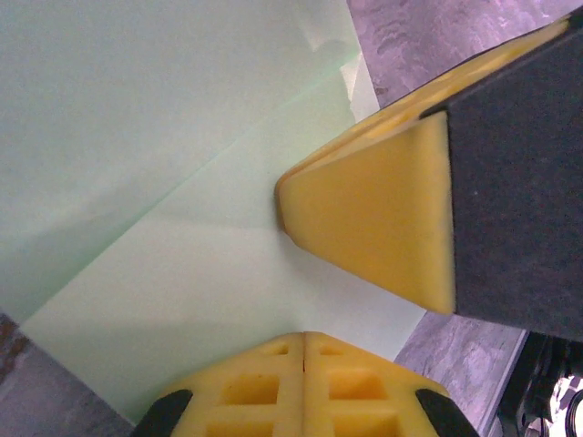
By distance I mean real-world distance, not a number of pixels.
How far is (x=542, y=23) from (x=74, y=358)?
254 mm

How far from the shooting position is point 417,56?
118 mm

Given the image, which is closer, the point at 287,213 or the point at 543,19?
the point at 287,213

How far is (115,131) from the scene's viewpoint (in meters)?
0.061

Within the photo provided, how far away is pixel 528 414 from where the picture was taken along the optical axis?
0.229 meters

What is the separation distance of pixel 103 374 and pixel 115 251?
0.023m

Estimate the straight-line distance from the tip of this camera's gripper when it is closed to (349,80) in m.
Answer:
0.075

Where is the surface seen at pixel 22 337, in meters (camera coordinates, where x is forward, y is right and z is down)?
(0.055, -0.043, 0.019)

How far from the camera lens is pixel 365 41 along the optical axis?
3.96 inches

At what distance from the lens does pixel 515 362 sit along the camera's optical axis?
229mm

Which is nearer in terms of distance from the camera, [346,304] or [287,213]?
[287,213]

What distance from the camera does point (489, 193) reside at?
5.6 centimetres

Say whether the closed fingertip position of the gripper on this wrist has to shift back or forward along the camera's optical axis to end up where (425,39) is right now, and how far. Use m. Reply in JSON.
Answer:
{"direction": "forward", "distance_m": 0.028}

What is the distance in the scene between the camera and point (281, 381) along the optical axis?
0.067 m

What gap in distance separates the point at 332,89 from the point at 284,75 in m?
0.016

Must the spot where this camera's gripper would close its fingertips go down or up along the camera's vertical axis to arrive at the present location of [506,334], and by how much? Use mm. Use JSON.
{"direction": "down", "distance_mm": 34}

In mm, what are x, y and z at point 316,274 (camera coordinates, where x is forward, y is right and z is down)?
(98, 6, 15)

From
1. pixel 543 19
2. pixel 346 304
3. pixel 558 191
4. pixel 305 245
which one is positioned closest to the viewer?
pixel 558 191

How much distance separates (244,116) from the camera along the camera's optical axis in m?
0.077

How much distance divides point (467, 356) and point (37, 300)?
18.2 cm

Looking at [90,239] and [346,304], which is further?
[346,304]

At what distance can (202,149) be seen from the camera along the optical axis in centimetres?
7.2

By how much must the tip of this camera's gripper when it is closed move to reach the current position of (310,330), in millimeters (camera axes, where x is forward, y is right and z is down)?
(6, 3, -4)

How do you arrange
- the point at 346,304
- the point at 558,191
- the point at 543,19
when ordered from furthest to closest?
the point at 543,19, the point at 346,304, the point at 558,191

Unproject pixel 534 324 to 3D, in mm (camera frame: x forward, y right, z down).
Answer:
(61, 41, 18)

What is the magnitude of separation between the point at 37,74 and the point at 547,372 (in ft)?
1.040
